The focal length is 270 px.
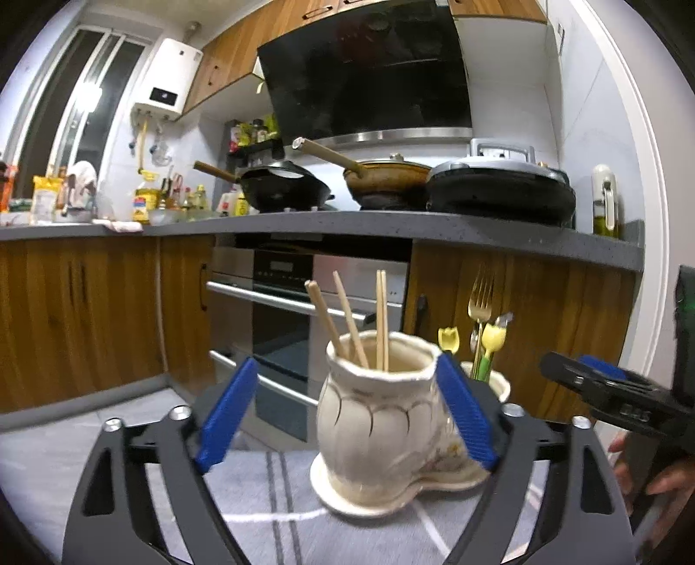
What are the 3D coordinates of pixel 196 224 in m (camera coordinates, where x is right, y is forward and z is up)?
(-0.481, 0.740, 0.200)

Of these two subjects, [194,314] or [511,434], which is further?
[194,314]

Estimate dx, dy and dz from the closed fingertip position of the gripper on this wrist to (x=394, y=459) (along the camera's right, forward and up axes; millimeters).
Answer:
(32, 22, -82)

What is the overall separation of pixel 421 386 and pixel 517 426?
0.094 metres

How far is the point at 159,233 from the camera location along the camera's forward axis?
0.898 metres

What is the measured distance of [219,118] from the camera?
1320 millimetres

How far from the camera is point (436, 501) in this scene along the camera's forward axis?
188mm

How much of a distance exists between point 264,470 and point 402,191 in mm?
678

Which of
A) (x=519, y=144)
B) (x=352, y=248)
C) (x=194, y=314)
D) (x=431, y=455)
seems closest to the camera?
(x=431, y=455)

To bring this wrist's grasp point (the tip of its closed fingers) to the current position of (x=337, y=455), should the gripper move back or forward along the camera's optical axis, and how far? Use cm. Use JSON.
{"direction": "forward", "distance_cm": 3.4}

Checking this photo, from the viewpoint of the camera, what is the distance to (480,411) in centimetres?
7.4

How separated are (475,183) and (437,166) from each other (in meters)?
0.098

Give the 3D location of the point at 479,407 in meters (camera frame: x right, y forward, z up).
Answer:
(0.044, 0.076, -0.040)

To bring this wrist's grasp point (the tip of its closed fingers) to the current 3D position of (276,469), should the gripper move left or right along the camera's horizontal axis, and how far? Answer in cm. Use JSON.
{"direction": "left", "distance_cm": 7.3}

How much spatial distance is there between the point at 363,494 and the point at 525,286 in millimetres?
387

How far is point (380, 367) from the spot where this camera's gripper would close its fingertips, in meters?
0.093

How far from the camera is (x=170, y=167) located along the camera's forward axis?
1.269 meters

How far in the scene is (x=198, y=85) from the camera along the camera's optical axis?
1113 mm

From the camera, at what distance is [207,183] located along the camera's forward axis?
4.647 feet

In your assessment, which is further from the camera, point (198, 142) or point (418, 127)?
point (198, 142)

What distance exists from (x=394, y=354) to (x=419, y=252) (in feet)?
0.915

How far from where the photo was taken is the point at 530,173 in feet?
0.999

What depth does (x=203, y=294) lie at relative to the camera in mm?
790

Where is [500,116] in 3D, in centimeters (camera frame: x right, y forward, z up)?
(61.8, 78.8, 69.0)

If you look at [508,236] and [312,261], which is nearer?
[508,236]

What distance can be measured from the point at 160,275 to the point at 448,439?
1222 millimetres

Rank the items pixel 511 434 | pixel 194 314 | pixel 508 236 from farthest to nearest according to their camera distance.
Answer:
1. pixel 194 314
2. pixel 508 236
3. pixel 511 434
